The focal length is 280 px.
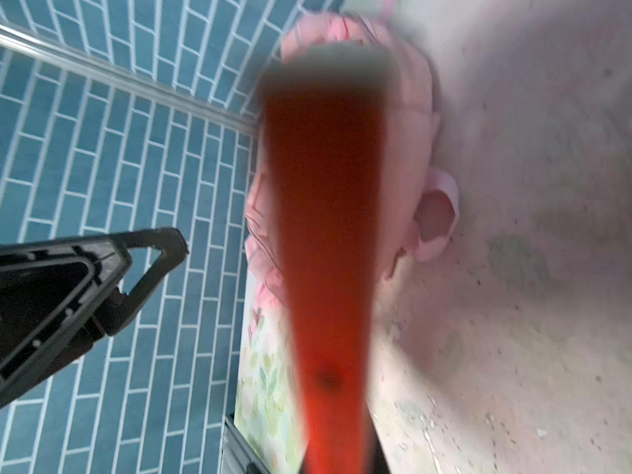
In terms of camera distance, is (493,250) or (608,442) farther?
(493,250)

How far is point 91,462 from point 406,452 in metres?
0.667

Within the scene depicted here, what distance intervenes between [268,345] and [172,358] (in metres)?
0.291

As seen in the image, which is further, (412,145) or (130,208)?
(130,208)

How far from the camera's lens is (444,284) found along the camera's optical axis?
224mm

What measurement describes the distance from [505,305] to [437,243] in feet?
0.208

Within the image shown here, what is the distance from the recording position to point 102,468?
1.912 ft

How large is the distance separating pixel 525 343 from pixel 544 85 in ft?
0.531

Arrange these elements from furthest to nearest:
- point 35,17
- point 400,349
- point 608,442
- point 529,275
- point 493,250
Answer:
point 35,17 > point 400,349 > point 493,250 > point 529,275 > point 608,442

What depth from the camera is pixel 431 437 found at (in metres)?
0.213

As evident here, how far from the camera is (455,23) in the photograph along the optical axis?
258 mm

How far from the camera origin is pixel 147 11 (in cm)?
56.7

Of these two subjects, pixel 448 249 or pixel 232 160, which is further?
pixel 232 160

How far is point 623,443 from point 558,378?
0.113ft

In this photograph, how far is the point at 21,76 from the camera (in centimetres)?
63.9

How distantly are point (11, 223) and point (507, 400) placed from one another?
826mm

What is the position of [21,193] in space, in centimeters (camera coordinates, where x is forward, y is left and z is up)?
(60.5, 56.8, 7.8)

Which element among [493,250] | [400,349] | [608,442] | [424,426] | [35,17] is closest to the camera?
[608,442]

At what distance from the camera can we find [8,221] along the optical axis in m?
0.588

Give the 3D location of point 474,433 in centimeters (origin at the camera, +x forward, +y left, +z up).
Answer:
(18.4, -11.2, -12.9)

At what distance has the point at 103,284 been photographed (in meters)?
0.132

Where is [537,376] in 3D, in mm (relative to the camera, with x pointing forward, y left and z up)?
(157, -135, -80)

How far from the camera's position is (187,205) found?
0.751 m
